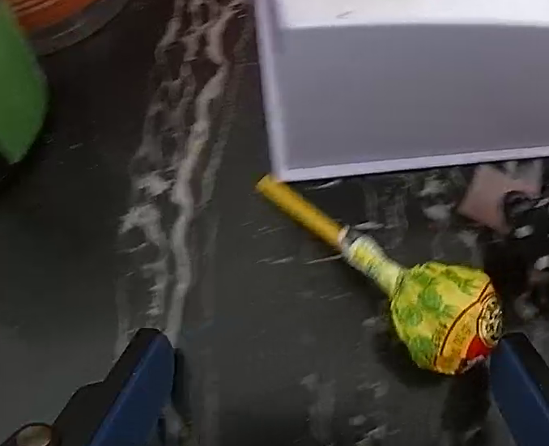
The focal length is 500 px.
what depth is the spot at pixel (349, 156) at
Answer in cm. Roughly is fine. Just the number.
14
What's the distance from my viewpoint to the spot at pixel (35, 416)? Answer in cm. Roughly is fine. Just the number.
12
How far is the spot at pixel (10, 74) located from the spot at pixel (349, 156)? Answer in cm. Roughly is fine. Just the number.
11
